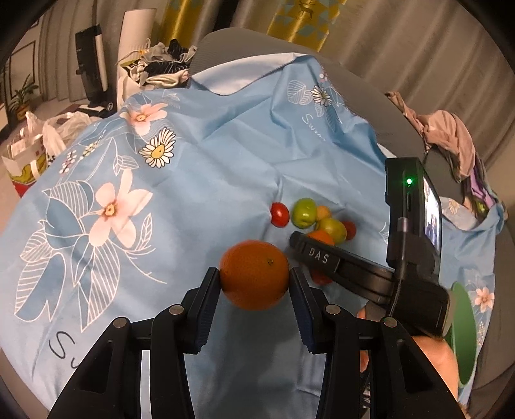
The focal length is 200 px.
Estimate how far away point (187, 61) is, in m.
0.407
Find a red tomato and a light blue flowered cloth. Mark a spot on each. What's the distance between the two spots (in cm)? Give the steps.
Red tomato: pixel (279, 211), depth ≈ 23.2 cm
Light blue flowered cloth: pixel (124, 226), depth ≈ 17.2 cm
Difference in the image plane ≈ 16.4 cm
Depth difference = 23.2 - 17.2 = 6.0 cm
Total distance = sqrt(difference in the image plane^2 + depth difference^2) = sqrt(16.4^2 + 6.0^2) = 17.5 cm
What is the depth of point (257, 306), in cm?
10.8
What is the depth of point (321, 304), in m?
0.081
